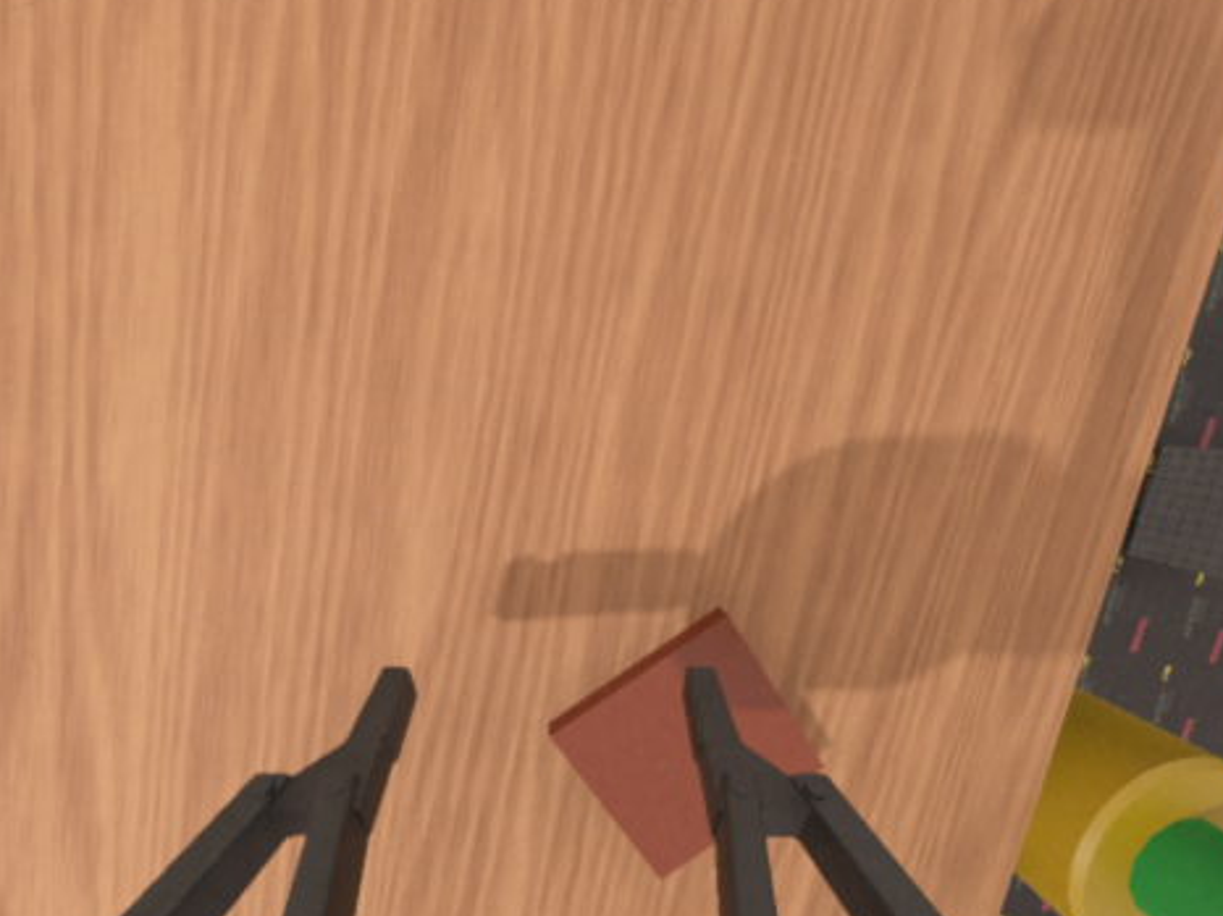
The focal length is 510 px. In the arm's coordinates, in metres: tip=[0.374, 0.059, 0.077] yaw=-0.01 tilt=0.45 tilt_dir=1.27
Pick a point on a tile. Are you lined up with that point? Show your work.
Tile: at (652, 741)
Going straight down, the gripper lands at: (541, 620)
Gap right in the image ~ 0.037 m
Gap up in the image ~ -0.043 m
Image right, in the arm's axes = (cos(yaw), sin(yaw)) = (cos(-0.01), sin(-0.01)) = (1.000, -0.010)
Image up, in the arm's axes = (-sin(yaw), cos(yaw)) = (0.010, 1.000)
Move = gap right * image right + gap up * image up = 0.037 * (1.000, -0.010) + (-0.043) * (0.010, 1.000) = (0.037, -0.043) m
New position = tip + move = (0.374, 0.059) + (0.037, -0.043) = (0.411, 0.016) m
Distance to move = sqrt(0.037**2 + (-0.043)**2) = 0.057 m
Lined up (within 0.02 m)? 0.057 >= 0.02, so no
